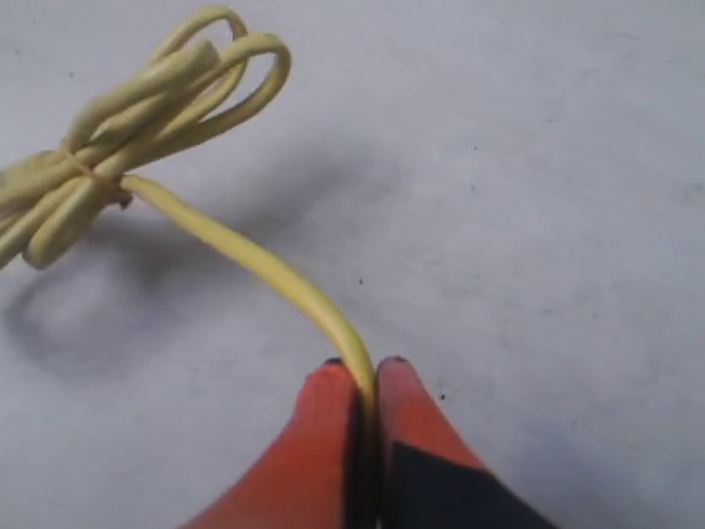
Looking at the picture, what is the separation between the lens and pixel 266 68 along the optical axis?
0.223 m

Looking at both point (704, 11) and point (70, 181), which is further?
point (704, 11)

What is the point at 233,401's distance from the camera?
7.83 inches

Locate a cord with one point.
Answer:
(251, 262)

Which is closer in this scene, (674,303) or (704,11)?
(674,303)

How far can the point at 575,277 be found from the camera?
0.714 ft

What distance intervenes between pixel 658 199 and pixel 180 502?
197mm

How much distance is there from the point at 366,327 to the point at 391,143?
6.9cm

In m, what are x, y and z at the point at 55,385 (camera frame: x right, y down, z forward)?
(-0.093, 0.038, 0.195)

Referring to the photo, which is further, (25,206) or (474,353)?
(474,353)

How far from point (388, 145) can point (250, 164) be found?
0.051 m

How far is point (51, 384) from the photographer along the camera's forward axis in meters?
0.195

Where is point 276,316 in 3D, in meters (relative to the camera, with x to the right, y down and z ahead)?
(-0.026, 0.018, 0.206)

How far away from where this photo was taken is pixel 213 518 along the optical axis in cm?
6.8

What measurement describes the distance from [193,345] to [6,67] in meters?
0.119

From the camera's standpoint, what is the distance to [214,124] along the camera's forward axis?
0.462 ft

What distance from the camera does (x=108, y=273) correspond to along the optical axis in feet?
0.668

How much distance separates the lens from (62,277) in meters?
0.202
